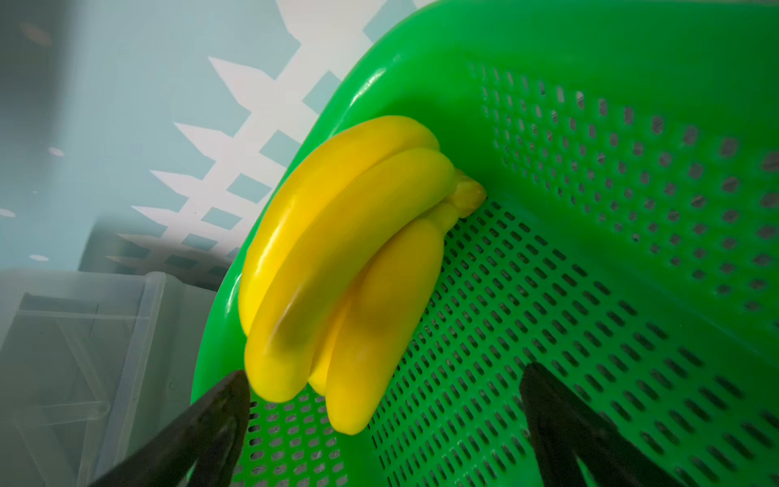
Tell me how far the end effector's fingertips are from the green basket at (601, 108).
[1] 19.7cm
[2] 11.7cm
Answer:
[2] 11.7cm
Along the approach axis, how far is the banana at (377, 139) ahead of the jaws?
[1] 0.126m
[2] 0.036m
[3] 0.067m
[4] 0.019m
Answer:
[3] 0.067m
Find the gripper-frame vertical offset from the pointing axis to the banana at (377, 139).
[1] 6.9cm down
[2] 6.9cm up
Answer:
[2] 6.9cm up
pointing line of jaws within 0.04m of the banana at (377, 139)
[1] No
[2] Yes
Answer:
[1] No
